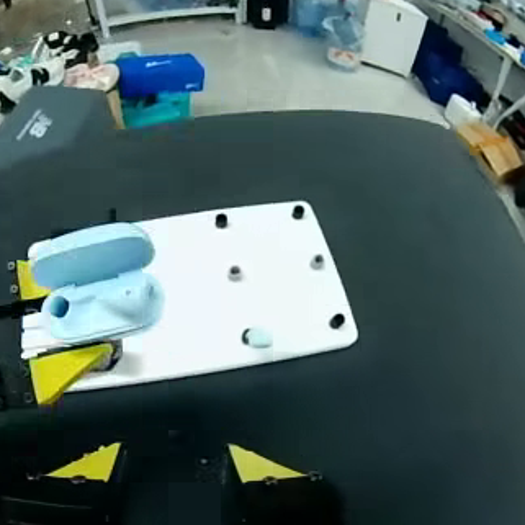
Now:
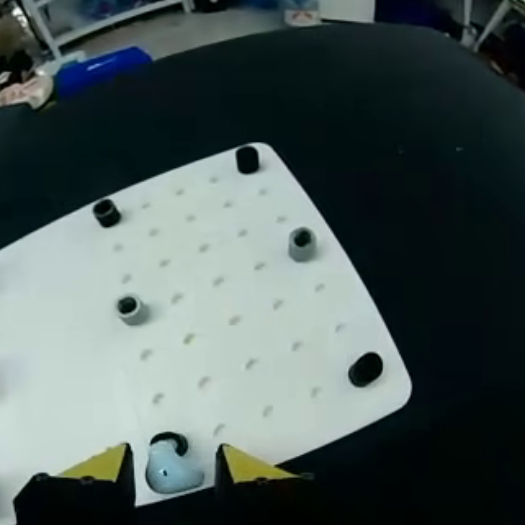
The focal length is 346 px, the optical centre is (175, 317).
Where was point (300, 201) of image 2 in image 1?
[321, 242]
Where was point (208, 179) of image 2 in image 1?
[273, 216]
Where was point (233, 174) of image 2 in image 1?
[288, 217]
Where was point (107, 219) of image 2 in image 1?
[221, 225]
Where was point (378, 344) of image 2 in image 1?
[344, 314]
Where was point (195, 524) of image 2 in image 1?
[252, 382]
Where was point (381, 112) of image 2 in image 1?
[377, 195]
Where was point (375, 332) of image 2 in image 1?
[343, 309]
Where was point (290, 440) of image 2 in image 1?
[300, 346]
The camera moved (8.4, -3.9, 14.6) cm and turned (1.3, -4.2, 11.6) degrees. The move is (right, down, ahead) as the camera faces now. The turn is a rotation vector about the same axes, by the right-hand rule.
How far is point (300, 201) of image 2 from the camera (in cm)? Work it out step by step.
In image 1: (321, 242)
Lens distortion: too large to triangulate
Estimated depth: about 15.7 cm
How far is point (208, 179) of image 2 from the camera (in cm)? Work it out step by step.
In image 1: (273, 216)
Lens distortion: too large to triangulate
Estimated depth: about 17.5 cm
